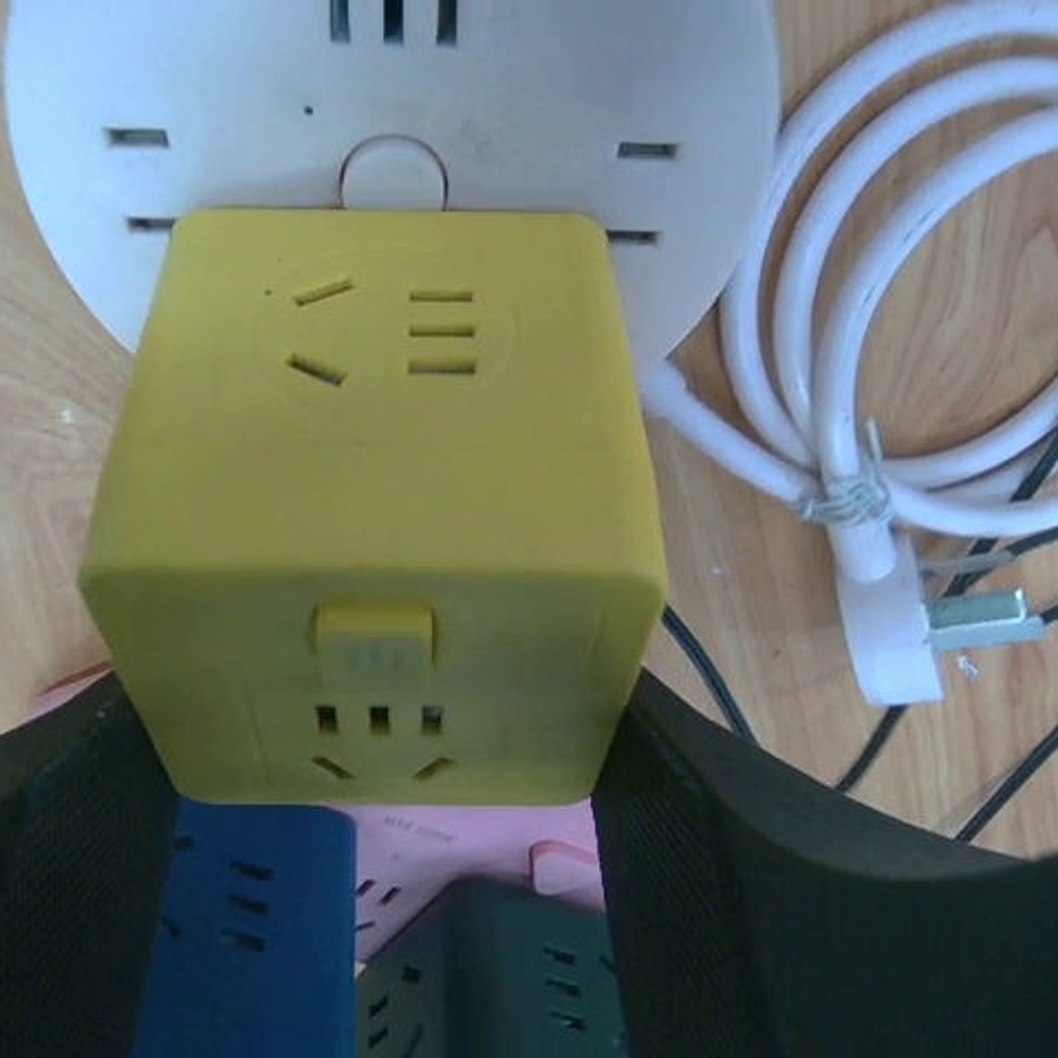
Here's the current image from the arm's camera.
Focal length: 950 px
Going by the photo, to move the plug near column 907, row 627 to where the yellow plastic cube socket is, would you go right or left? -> Left.
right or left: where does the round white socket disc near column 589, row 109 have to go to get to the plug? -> Right.
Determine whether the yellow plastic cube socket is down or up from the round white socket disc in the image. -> Down.
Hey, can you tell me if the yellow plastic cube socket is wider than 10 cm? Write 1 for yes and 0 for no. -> 0
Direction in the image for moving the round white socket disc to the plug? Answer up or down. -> Down.
